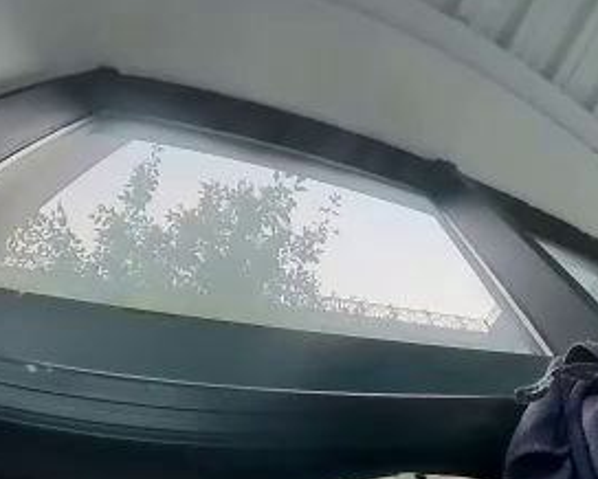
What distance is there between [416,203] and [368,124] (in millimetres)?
250

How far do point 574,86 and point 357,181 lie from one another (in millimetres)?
1014

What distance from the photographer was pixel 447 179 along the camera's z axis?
2.838 ft

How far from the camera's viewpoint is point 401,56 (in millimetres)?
818

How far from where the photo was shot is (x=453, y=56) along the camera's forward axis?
0.84 meters

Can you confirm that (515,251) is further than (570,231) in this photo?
No

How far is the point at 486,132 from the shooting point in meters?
0.90

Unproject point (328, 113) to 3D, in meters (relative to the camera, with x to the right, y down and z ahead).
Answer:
(0.066, -0.331, 0.888)

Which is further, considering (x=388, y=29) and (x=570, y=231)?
(x=570, y=231)

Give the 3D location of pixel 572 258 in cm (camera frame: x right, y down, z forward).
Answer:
(103.0, 2.2, 100.0)

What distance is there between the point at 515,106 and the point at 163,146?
96.8cm

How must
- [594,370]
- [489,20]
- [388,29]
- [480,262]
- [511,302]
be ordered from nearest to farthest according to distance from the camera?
1. [594,370]
2. [511,302]
3. [480,262]
4. [388,29]
5. [489,20]

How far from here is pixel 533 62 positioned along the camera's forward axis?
99.9cm

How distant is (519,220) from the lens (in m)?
0.97

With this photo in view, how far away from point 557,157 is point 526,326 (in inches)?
32.05

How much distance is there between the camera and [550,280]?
0.43 m

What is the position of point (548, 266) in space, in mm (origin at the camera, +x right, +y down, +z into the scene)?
(404, 28, 448)

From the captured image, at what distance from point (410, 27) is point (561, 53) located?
0.68 m

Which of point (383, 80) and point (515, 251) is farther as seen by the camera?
point (383, 80)

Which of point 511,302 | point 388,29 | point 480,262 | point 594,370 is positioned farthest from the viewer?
point 388,29

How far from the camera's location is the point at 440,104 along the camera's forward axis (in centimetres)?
86.9

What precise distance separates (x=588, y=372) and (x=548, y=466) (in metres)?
0.06

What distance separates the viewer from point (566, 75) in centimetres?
99.9
